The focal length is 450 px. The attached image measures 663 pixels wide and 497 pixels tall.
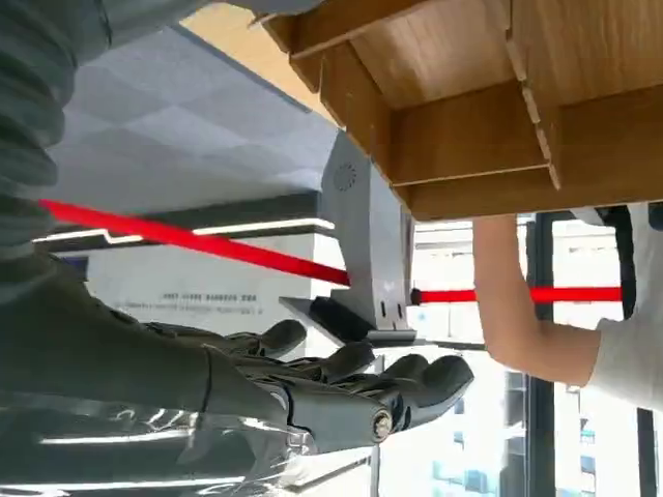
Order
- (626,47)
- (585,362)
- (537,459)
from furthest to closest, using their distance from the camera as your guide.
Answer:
1. (537,459)
2. (585,362)
3. (626,47)

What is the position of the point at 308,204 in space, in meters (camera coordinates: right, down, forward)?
(-0.175, -0.339, 3.479)

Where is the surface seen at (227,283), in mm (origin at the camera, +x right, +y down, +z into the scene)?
(-850, 286, 3728)

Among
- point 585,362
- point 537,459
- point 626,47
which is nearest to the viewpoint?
point 626,47

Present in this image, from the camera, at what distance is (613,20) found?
208mm

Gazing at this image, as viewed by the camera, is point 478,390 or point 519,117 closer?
point 519,117

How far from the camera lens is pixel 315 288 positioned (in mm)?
3384

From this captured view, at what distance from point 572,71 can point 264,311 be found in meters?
3.38

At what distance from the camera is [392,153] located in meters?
0.30

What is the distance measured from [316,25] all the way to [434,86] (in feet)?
0.30

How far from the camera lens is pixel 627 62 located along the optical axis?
8.88 inches

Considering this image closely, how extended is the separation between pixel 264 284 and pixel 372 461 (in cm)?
172.8

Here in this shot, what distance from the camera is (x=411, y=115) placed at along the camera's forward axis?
29.4 centimetres

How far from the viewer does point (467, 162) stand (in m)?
0.26

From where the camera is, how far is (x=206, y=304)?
379.4 cm

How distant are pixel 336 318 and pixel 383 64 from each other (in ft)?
3.60

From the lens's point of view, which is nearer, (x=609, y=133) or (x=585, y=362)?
(x=609, y=133)

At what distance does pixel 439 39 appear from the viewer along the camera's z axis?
0.807 feet

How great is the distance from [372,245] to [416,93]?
1086 mm

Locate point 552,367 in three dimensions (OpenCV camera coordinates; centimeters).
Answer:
(33.0, 17.7, 64.8)

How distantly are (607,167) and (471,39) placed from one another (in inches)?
4.05

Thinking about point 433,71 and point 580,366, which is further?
point 580,366

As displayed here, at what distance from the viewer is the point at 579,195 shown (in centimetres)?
24.7
